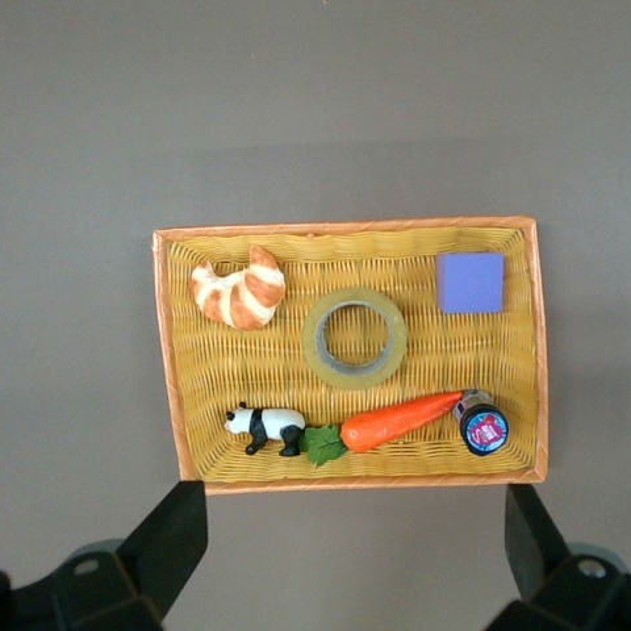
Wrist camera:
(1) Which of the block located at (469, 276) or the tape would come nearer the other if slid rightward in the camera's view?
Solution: the tape
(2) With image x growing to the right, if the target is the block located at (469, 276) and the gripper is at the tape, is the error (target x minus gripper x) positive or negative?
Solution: positive
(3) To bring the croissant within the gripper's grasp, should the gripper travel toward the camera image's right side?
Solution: no
